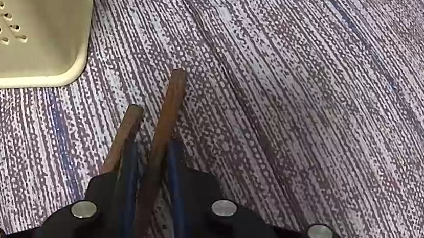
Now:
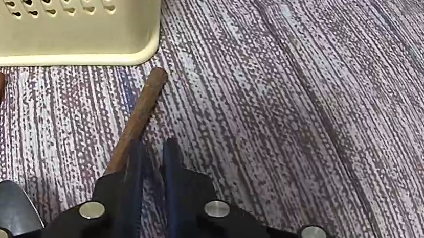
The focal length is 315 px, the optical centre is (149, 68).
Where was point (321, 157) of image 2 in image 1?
[255, 179]
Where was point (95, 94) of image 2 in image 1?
[26, 118]
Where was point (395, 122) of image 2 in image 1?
[347, 135]
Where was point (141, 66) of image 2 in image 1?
[68, 87]
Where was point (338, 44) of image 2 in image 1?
[284, 49]
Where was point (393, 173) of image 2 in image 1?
[341, 193]
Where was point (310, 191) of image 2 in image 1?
hidden
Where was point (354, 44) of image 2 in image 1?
[303, 47]
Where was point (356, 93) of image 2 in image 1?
[301, 105]
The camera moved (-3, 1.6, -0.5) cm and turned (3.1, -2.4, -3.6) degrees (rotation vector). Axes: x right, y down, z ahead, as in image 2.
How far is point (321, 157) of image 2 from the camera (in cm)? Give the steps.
Same point in image 1: (255, 179)
Lens distortion: too large to triangulate
Depth by eye ≈ 11.9 cm
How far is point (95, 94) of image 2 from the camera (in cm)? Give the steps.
Same point in image 1: (26, 118)
Lens distortion: too large to triangulate
Depth by eye ≈ 15.0 cm
